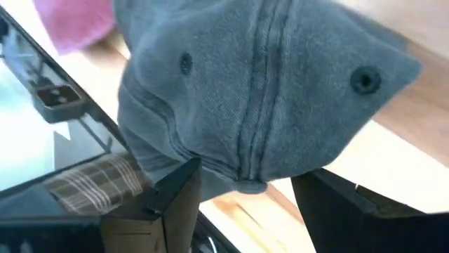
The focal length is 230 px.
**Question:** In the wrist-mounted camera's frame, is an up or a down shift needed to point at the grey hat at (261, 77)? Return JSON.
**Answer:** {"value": "up"}

